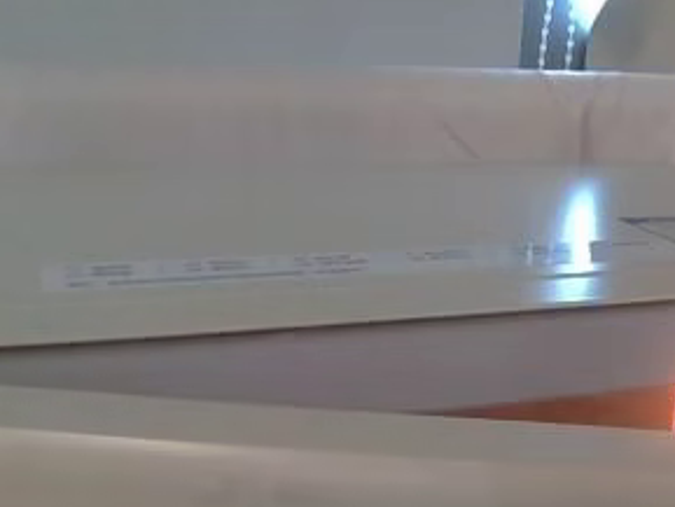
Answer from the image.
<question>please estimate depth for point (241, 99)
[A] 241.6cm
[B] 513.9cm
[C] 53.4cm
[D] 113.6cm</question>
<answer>C</answer>
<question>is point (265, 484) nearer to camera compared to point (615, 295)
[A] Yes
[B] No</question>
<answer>A</answer>
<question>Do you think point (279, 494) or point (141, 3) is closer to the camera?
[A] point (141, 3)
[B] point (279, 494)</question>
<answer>B</answer>
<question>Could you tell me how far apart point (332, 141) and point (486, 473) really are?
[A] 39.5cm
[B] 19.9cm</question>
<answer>A</answer>
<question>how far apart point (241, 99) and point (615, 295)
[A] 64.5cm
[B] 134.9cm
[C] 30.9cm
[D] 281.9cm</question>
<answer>C</answer>
